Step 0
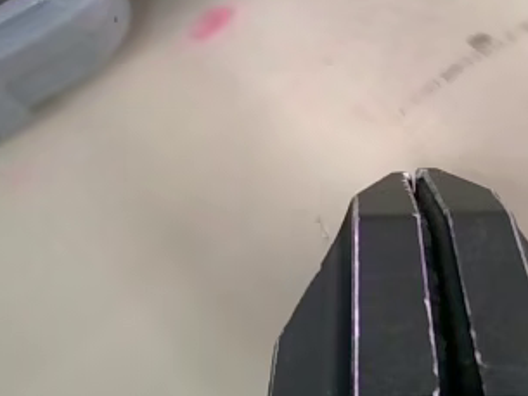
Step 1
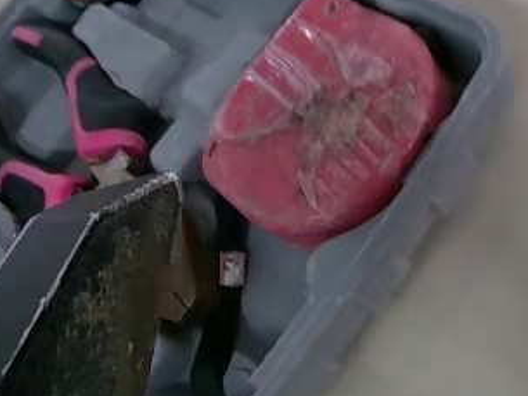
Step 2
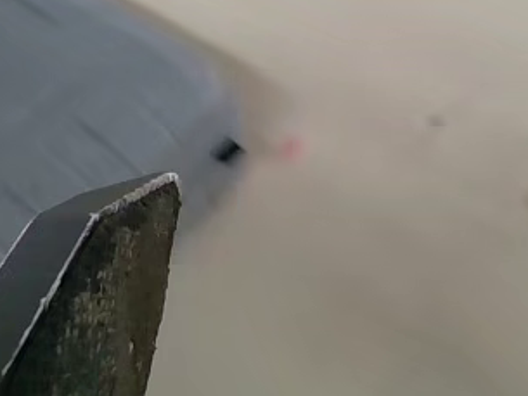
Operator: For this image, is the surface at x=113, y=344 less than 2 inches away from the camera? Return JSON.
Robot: {"estimate": false}
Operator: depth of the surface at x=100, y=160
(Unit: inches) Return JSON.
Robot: {"estimate_in": 7.3}
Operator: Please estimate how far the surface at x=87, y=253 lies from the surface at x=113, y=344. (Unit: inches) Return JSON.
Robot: {"estimate_in": 0.5}
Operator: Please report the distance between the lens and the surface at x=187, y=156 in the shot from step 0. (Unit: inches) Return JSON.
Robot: {"estimate_in": 4.6}
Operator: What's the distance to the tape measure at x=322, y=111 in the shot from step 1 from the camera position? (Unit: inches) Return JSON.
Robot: {"estimate_in": 6.0}
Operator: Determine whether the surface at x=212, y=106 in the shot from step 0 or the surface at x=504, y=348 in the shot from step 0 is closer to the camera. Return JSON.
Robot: {"estimate": "surface at x=504, y=348 in the shot from step 0"}
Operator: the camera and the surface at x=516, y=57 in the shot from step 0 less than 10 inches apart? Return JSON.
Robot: {"estimate": true}
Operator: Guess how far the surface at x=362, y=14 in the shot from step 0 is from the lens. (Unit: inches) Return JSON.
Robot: {"estimate_in": 4.8}
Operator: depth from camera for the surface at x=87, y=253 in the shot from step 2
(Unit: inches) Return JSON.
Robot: {"estimate_in": 2.8}
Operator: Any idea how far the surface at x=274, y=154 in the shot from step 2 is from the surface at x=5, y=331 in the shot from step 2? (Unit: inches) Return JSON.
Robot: {"estimate_in": 6.4}
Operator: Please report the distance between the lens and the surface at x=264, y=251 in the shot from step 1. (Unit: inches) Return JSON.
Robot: {"estimate_in": 6.5}
